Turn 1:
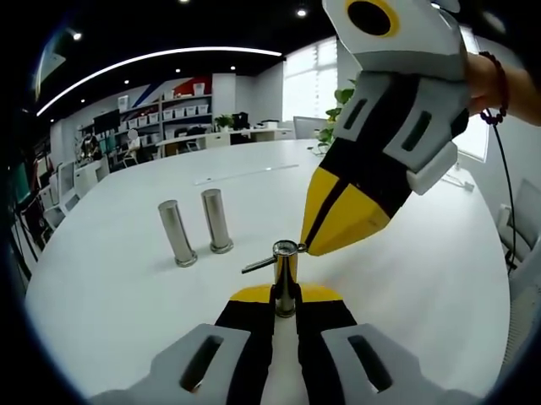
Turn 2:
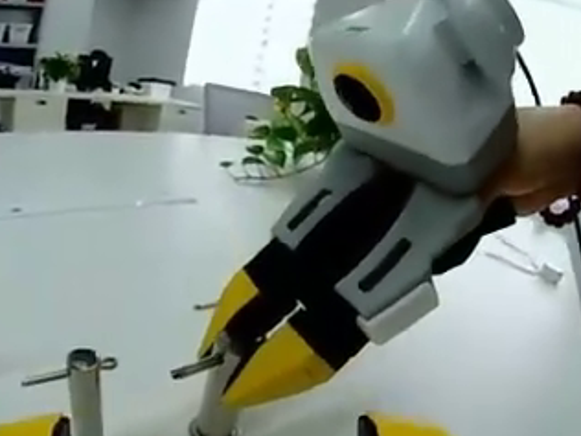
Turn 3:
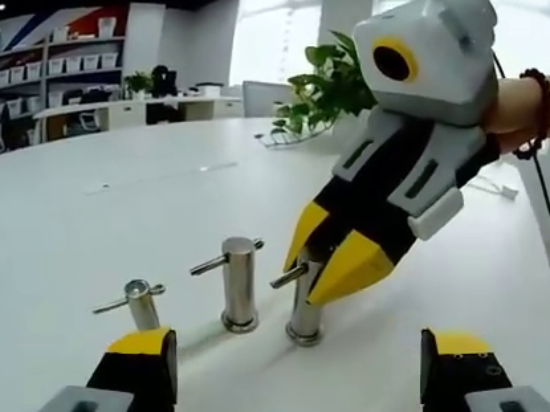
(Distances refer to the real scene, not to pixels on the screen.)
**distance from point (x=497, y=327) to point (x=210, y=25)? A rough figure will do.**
5930 mm

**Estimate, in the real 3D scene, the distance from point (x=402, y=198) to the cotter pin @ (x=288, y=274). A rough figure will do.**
72 mm

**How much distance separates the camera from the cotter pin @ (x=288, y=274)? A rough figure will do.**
148 mm

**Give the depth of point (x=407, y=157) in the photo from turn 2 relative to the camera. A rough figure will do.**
146 mm

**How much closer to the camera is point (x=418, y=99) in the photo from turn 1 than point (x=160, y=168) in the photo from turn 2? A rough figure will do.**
634 mm

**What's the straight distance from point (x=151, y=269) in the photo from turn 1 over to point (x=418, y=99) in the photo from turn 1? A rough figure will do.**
252 mm

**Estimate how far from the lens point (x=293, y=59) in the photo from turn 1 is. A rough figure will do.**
3438 mm

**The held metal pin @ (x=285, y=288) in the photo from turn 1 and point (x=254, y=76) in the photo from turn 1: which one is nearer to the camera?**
The held metal pin @ (x=285, y=288) in the photo from turn 1

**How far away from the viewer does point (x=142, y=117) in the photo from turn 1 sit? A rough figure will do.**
3438 mm

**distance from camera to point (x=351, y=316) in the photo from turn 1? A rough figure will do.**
64 mm

